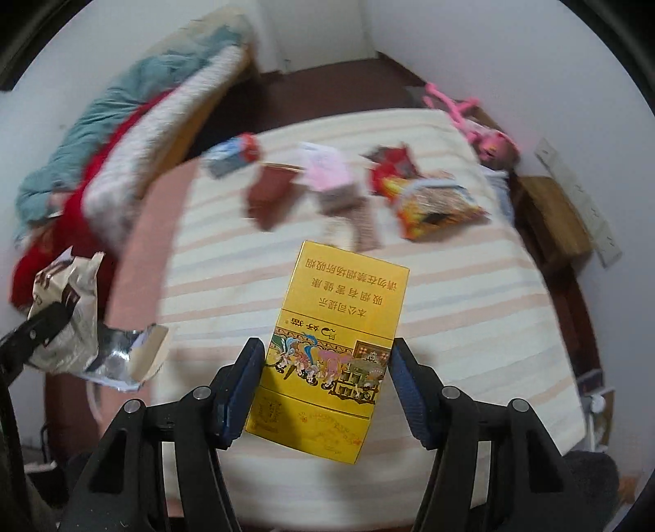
Q: For a 0.1m opening, is the yellow cigarette box at pixel (328, 351) narrow enough? (Y/N)
A: Y.
Q: Please tell me the depth of the striped bed cover at pixel (478, 318) as seen from the camera.
A: 0.216m, roughly.
Q: Where along the depth axis is the yellow cigarette box at pixel (328, 351), counting from the camera?
A: Somewhere near 0.107m.
